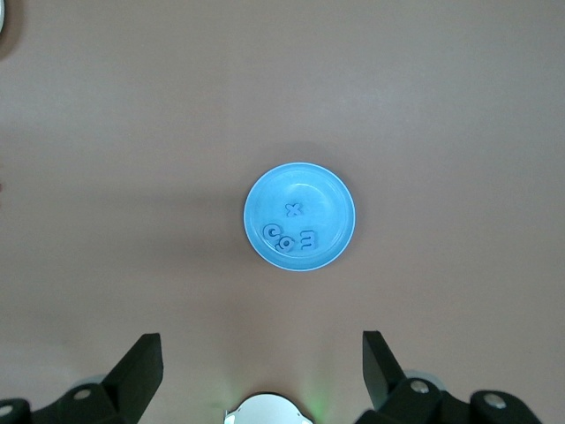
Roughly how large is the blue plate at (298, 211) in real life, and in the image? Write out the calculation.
True size ~ 19.6 cm
Opposite edges: (244, 216), (354, 216)
Apparent size = 354 - 244 = 110 px
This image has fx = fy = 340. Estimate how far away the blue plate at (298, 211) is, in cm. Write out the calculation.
Distance from the camera = focal length * true size / apparent size = 340 * 19.6 / 110 = 60.6 cm
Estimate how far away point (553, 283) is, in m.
0.623
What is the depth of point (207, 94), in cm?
59.5
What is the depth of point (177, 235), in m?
0.653
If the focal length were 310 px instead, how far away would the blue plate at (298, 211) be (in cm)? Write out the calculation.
Distance from the camera = focal length * true size / apparent size = 310 * 19.6 / 110 = 55.2 cm
